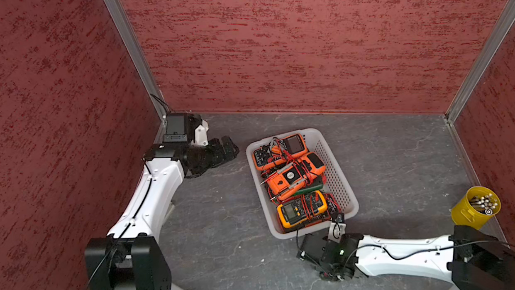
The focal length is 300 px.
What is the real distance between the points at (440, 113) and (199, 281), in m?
1.11
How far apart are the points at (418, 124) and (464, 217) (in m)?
0.44
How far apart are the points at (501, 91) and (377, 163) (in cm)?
46.1
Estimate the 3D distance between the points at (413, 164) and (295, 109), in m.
0.51
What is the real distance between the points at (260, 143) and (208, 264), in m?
0.40
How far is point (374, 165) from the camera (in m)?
1.08
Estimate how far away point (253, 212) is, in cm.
96.0
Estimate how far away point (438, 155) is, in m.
1.12
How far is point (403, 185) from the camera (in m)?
1.04
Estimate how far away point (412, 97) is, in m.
1.20
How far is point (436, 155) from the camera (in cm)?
111.8
